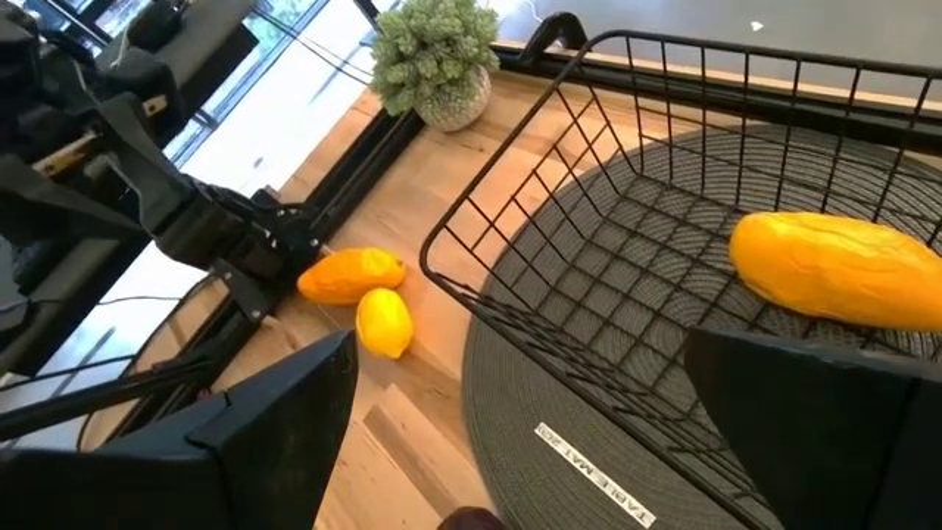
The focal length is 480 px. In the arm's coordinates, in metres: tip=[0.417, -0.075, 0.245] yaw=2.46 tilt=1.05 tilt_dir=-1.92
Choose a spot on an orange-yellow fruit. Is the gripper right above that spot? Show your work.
Orange-yellow fruit: at (839, 267)
Spot straight below the gripper: (656, 460)
Error right in the image ≈ 0.106 m
Error up in the image ≈ 0.103 m
Image right, in the arm's axes = (cos(yaw), sin(yaw)) = (cos(2.46), sin(2.46)) = (-0.777, 0.630)
Image up, in the arm's axes = (-sin(yaw), cos(yaw)) = (-0.630, -0.777)
Move = error right × image right + error up × image up = 0.106 × (-0.777, 0.630) + 0.103 × (-0.630, -0.777) = (-0.147, -0.013) m
Target = tip + move = (0.417, -0.075) + (-0.147, -0.013) = (0.270, -0.088) m
Distance to move = √((-0.147)² + (-0.013)²) = 0.148 m
Lined up (within 0.02 m)? 0.148 ≥ 0.02, so no
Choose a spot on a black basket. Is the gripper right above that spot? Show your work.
Black basket: at (757, 146)
Spot straight below the gripper: (656, 460)
Error right in the image ≈ 0.105 m
Error up in the image ≈ 0.250 m
Image right, in the arm's axes = (cos(yaw), sin(yaw)) = (cos(2.46), sin(2.46)) = (-0.777, 0.630)
Image up, in the arm's axes = (-sin(yaw), cos(yaw)) = (-0.630, -0.777)
Move = error right × image right + error up × image up = 0.105 × (-0.777, 0.630) + 0.250 × (-0.630, -0.777) = (-0.239, -0.128) m
Target = tip + move = (0.417, -0.075) + (-0.239, -0.128) = (0.178, -0.203) m
Distance to move = √((-0.239)² + (-0.128)²) = 0.271 m
Lined up (within 0.02 m)? 0.271 ≥ 0.02, so no
